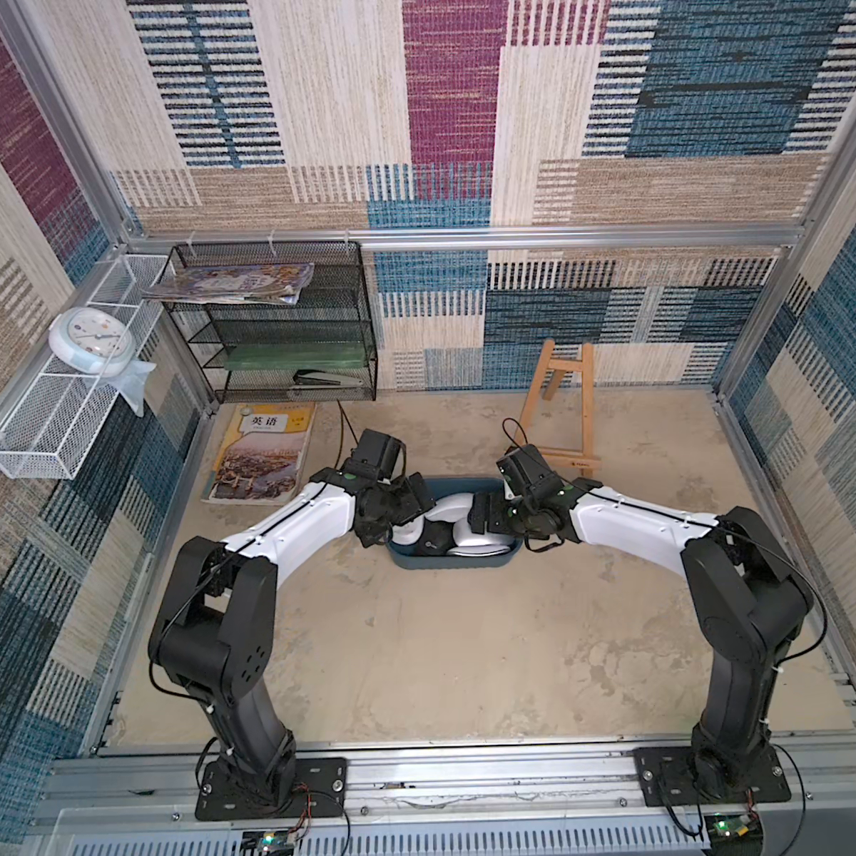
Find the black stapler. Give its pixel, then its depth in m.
(304, 376), 1.120 m
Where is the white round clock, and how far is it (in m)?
(98, 342), 0.764 m
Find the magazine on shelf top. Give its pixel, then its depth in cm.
(219, 284), 88.4 cm
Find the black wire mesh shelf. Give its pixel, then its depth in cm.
(304, 349), 113.2 cm
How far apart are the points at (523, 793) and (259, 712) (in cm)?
39.7
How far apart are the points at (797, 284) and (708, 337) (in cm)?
19.2
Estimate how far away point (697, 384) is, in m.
1.256
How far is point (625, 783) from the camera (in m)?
0.762
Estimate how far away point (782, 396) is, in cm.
106.6
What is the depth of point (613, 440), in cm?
113.8
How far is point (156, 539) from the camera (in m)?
1.057
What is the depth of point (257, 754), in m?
0.600
